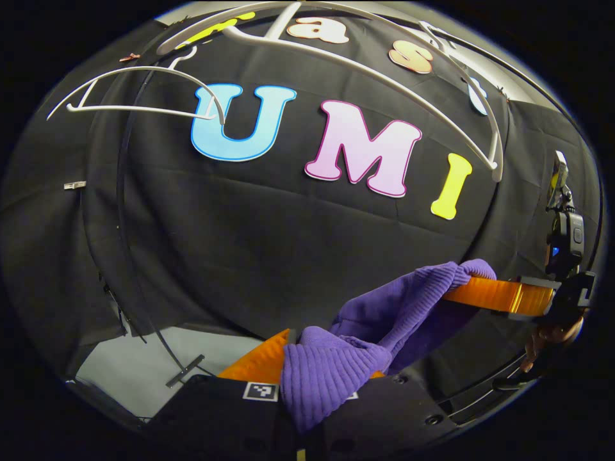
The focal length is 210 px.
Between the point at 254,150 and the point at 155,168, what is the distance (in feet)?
1.205

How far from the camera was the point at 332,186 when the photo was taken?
633mm

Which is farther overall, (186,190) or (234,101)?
(186,190)

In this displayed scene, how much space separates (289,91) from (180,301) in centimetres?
108.3

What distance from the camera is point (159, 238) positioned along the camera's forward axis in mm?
649

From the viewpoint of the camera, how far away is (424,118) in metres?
0.530

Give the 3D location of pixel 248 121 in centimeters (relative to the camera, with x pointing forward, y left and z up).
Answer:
(52.1, 17.3, 37.4)

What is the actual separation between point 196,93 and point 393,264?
1.021 metres

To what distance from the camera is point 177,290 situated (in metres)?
0.767

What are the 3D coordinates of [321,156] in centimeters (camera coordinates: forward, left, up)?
(58.5, -4.5, 25.5)

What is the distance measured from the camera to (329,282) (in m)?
0.803

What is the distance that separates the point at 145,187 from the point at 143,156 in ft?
0.443

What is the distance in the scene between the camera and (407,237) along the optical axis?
71.8 cm

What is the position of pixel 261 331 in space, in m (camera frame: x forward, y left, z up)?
(0.937, 0.237, -0.601)

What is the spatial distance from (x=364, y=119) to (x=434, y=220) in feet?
1.609

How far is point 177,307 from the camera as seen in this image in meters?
0.813

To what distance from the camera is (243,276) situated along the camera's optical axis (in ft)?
2.500

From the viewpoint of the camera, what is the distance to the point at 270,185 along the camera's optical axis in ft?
2.025

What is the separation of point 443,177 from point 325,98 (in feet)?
1.684

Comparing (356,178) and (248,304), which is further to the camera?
(248,304)

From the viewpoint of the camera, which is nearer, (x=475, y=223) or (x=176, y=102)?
(x=176, y=102)
